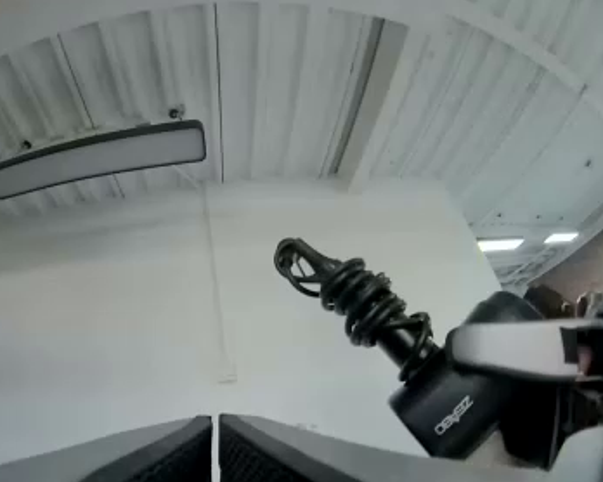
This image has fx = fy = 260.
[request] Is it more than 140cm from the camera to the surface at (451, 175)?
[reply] Yes
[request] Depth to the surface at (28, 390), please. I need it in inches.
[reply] Roughly 28.3in
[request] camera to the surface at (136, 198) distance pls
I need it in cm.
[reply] Roughly 164.2cm
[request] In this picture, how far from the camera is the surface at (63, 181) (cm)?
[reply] Roughly 98.1cm
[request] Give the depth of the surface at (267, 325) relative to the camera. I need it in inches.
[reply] Roughly 51.0in
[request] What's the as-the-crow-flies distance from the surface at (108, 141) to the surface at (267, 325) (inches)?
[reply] Roughly 46.8in
